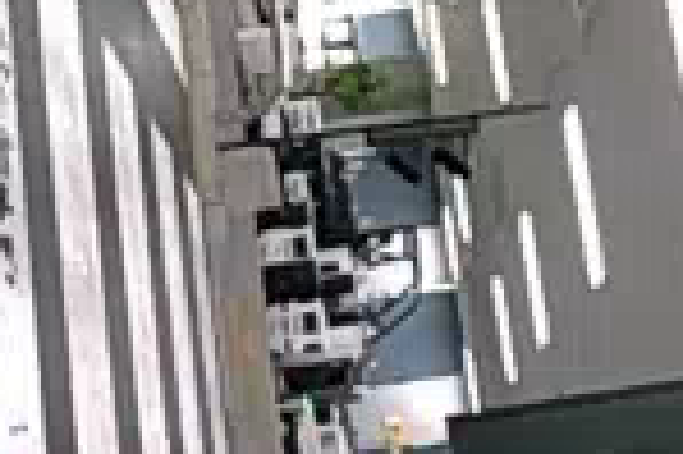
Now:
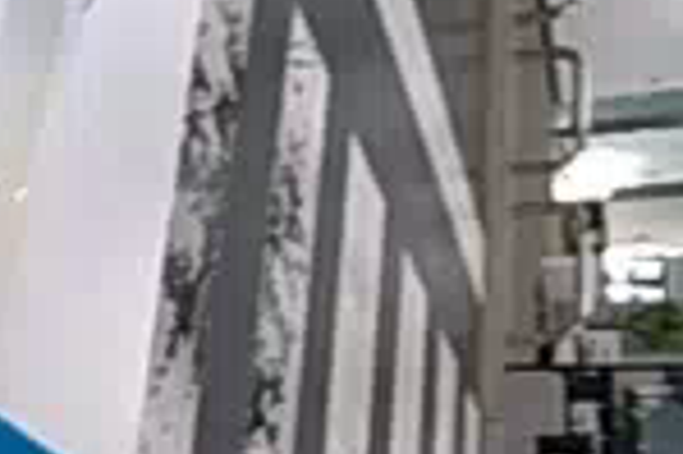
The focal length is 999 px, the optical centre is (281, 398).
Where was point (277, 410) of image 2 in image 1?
[8, 221]
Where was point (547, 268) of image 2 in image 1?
[244, 41]
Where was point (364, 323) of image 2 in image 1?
[76, 119]
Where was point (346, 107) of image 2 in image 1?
out of view
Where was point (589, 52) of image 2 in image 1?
out of view
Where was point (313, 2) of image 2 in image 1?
out of view
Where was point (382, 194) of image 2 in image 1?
out of view
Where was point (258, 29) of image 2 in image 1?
out of view
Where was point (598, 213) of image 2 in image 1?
out of view
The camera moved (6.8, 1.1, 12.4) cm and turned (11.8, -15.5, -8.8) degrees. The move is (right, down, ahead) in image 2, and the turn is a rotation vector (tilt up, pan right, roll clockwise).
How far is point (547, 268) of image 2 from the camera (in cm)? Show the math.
In image 1: (244, 41)
Lens distortion: small
Without the rotation = (244, 41) rotated by (-11.8, 15.5, 8.8) degrees = (553, 272)
Shift in x = 553 − 547 = 6 px, too small to triangulate
Depth ≈ 843.6 cm
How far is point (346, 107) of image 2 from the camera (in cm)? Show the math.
In image 1: out of view, so can't triangulate
Depth ≈ 392.2 cm
